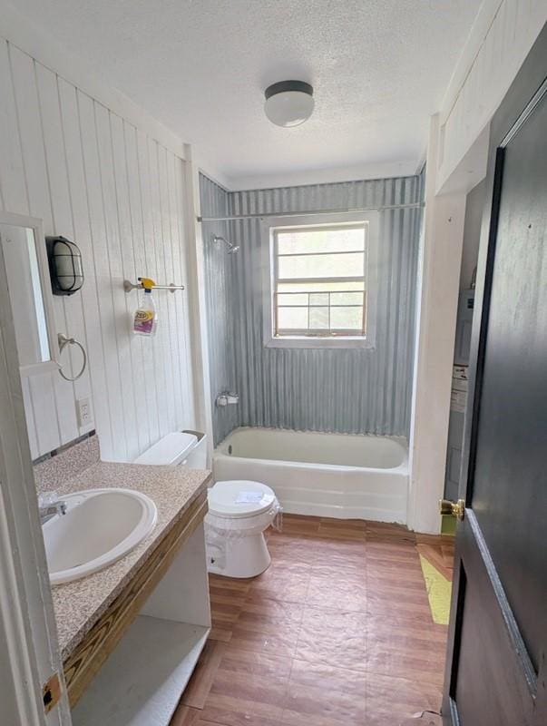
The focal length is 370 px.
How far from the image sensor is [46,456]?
1403 mm

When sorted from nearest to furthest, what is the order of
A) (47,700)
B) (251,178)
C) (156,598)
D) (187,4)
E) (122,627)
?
(47,700)
(122,627)
(187,4)
(156,598)
(251,178)

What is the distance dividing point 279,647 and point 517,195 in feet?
6.27

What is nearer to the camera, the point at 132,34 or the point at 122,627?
the point at 122,627

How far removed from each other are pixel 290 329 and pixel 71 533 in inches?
90.3

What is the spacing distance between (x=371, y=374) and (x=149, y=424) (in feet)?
5.99

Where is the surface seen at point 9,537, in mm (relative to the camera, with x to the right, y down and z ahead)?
(-322, 213, 455)

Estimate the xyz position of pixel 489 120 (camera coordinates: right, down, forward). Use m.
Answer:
(0.67, -0.75, 1.15)

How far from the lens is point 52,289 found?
1379mm

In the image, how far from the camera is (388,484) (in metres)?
2.55

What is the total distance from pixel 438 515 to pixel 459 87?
7.60 ft

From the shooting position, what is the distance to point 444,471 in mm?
2396

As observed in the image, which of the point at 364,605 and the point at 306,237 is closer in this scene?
the point at 364,605

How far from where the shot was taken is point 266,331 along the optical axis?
3.18m

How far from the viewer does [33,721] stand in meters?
0.49

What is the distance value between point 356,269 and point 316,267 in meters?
0.33

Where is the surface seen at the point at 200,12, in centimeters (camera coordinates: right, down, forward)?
(-24, -117, 124)

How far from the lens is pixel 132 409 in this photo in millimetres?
1894

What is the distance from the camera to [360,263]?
9.80ft

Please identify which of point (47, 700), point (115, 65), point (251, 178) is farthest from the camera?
point (251, 178)

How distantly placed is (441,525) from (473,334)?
1.86 m

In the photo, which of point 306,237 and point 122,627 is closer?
point 122,627

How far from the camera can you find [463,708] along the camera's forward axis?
1.04 m
